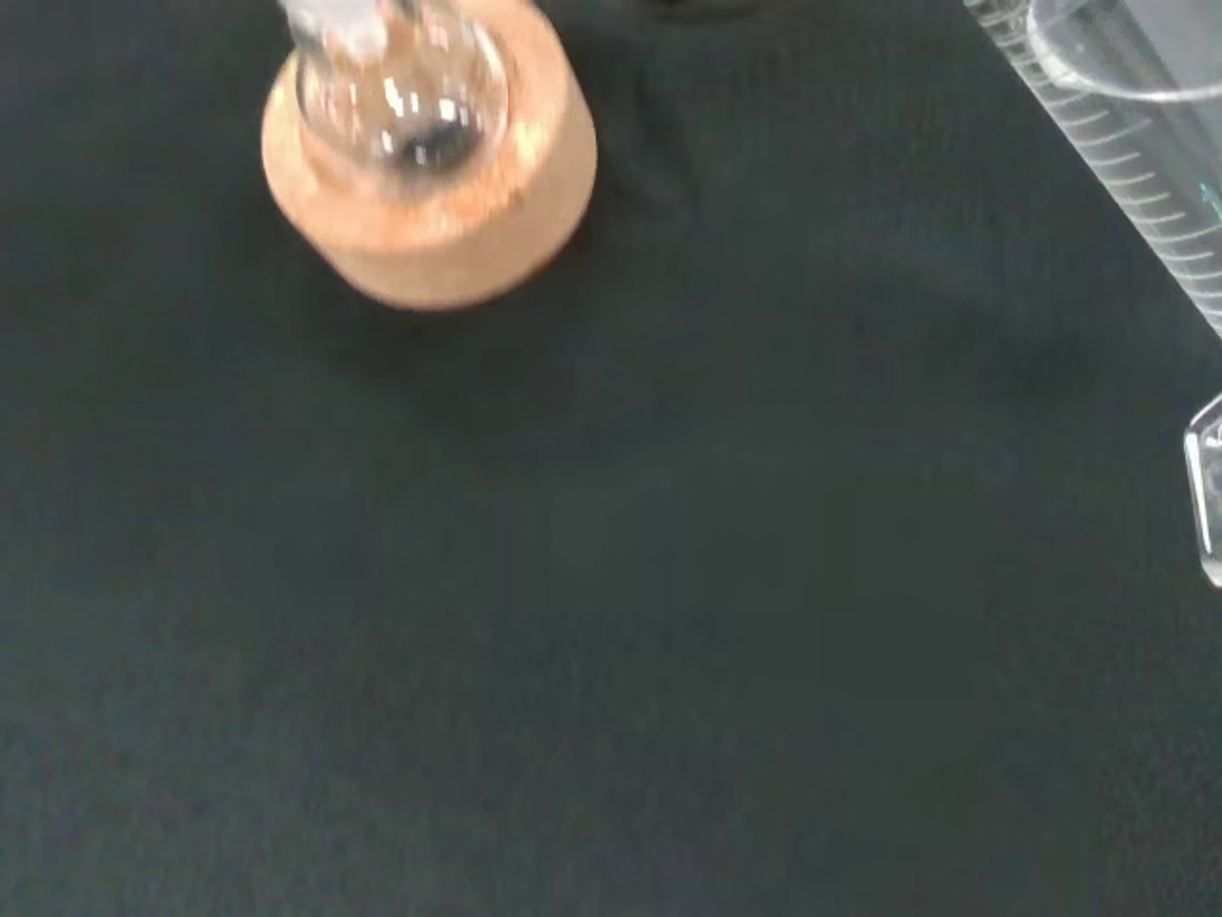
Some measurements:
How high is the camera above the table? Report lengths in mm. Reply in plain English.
The camera is at 254 millimetres.
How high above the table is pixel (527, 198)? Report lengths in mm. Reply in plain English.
It's 24 millimetres up.
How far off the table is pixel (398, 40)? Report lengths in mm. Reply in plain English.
Its height is 56 millimetres.
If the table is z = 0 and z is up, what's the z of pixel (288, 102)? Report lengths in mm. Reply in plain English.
It's 40 millimetres up.
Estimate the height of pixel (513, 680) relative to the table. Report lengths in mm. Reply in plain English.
It's 0 millimetres up.
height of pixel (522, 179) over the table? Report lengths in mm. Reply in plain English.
It's 29 millimetres up.
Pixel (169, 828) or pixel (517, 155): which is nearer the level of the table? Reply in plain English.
It's pixel (169, 828).
